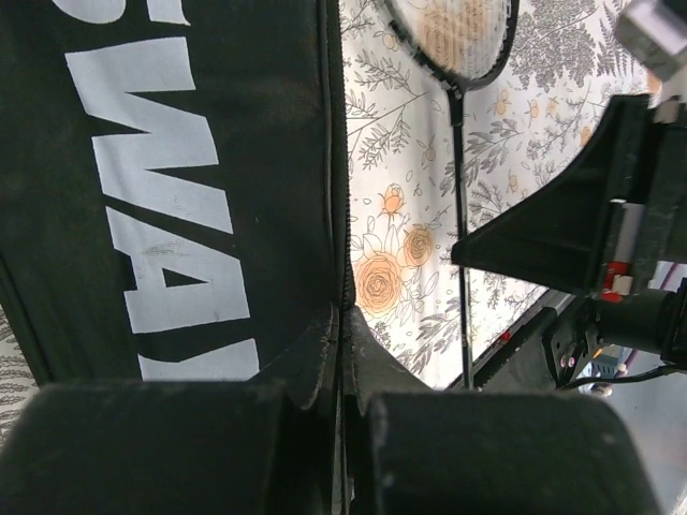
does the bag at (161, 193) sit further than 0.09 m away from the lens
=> yes
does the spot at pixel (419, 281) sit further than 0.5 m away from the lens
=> no
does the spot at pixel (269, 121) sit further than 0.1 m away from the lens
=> yes
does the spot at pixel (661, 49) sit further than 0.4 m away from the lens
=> no
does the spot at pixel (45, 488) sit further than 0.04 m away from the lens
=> no
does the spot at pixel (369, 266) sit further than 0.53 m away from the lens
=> no
